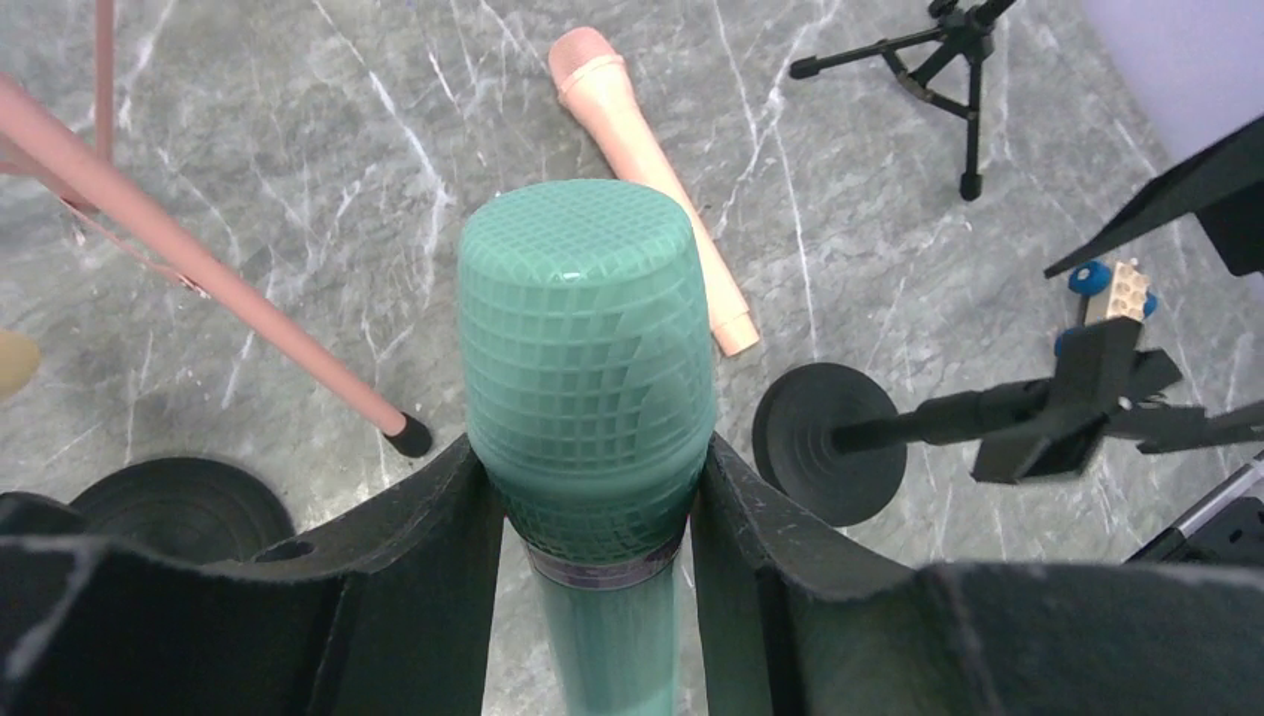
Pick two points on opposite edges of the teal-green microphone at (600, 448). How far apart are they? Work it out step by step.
True size ≈ 3.9 cm
Opposite edges: (480, 458), (709, 440)
Size in the image = √((709 − 480)² + (458 − 440)²) = 230 px
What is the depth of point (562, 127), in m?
0.442
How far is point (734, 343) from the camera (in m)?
0.414
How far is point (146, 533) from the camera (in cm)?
31.3
